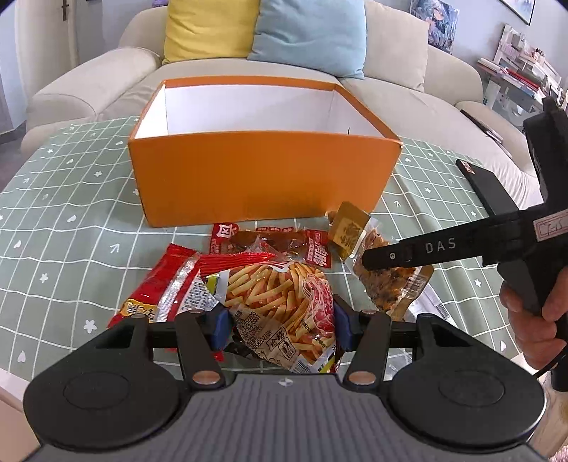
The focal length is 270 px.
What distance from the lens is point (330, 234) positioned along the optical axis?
0.858 feet

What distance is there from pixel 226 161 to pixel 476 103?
4.972 feet

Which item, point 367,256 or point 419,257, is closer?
point 419,257

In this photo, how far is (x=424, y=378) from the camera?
0.053m

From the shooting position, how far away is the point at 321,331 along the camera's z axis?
0.114 m

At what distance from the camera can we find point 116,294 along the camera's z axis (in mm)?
217

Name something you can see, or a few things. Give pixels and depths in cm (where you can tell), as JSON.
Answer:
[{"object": "beige sofa", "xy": [408, 88], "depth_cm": 94.0}, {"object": "red bag", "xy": [159, 287]}, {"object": "fries-style snack bag", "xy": [284, 302], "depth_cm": 12.1}, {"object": "red-brown packet", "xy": [273, 245], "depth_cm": 26.3}, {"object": "green checked cloth", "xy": [70, 213], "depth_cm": 27.3}, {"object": "open orange box", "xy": [263, 178], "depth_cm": 26.3}]

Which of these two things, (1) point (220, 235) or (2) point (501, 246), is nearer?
(2) point (501, 246)

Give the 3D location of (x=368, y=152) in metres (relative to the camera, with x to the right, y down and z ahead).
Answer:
(0.091, -0.084, 0.267)

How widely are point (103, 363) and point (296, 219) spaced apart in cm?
27.7

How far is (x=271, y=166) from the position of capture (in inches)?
10.03

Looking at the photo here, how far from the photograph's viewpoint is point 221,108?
391 mm

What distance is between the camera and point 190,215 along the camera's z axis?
27.8 cm

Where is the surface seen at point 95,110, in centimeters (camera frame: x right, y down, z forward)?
(-50.7, -33.0, 52.6)

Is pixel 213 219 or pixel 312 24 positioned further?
pixel 312 24

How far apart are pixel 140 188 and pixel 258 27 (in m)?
0.913

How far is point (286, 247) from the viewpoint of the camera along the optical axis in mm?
260

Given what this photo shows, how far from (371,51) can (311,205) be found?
0.950m
